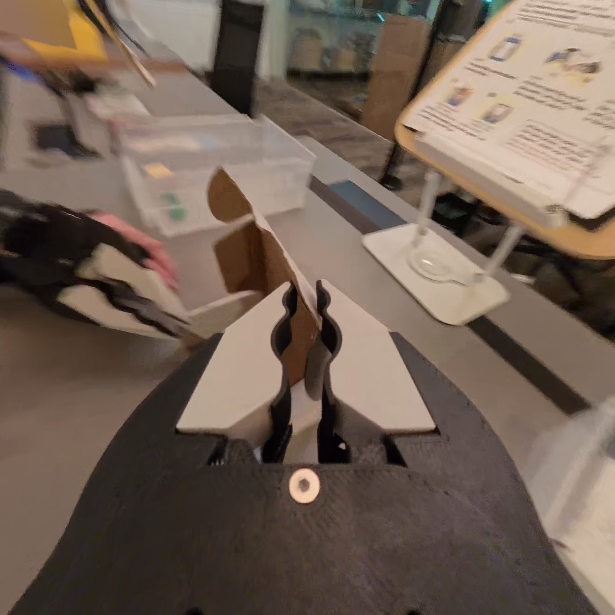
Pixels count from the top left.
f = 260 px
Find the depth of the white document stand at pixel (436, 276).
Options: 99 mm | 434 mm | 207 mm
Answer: 434 mm
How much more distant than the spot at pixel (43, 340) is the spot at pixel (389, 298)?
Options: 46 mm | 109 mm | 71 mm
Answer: 109 mm
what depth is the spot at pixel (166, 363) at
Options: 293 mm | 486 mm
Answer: 293 mm
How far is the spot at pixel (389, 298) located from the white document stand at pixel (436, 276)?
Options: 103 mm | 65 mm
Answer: 103 mm
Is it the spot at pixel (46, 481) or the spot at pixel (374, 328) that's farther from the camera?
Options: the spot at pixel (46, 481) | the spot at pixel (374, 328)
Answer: the spot at pixel (46, 481)
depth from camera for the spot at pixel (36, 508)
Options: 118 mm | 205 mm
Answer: 205 mm
